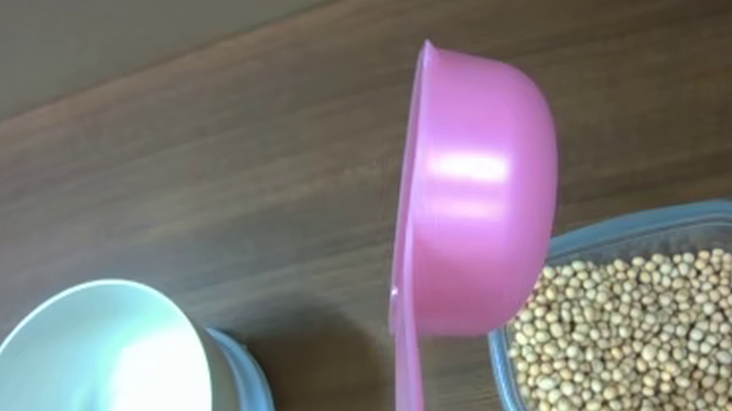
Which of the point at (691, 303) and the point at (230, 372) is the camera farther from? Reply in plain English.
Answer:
I think the point at (230, 372).
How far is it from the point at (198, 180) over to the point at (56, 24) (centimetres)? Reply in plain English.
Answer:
I get 17.3cm.
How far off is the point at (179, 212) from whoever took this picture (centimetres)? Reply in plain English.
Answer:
About 53.7cm.
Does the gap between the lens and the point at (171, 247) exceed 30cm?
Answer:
Yep
